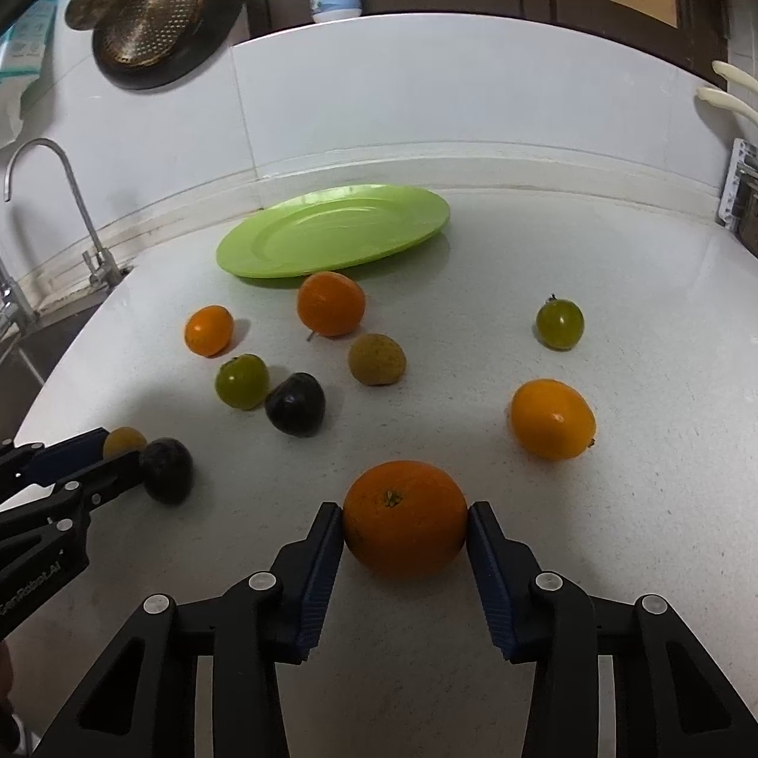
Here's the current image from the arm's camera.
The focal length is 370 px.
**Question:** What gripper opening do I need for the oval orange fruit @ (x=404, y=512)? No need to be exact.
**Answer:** 37 millimeters

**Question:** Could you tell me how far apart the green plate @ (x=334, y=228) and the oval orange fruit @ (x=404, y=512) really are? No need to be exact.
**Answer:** 309 millimeters

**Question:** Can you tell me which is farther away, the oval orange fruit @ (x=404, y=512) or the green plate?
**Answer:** The green plate

